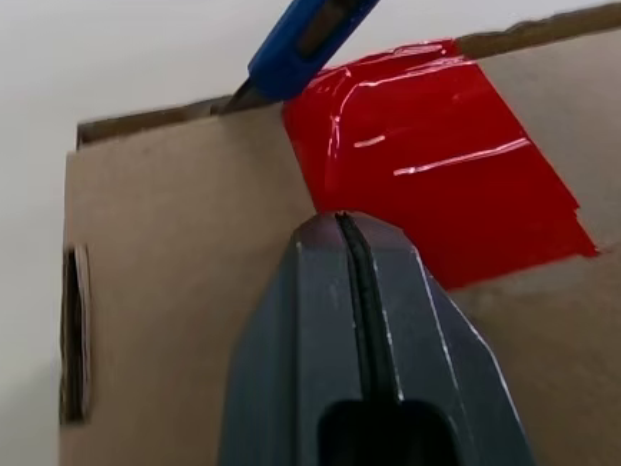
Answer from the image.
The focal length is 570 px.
Prompt: What distance separates the point at <404, 238> from the camera?
Response: 8.4 cm

Prompt: How far back from the lens is the point at <209, 219>?
Response: 10.9 cm

Prompt: distance from the point at <346, 309> to the point at <185, 356>?
Response: 3.8 cm

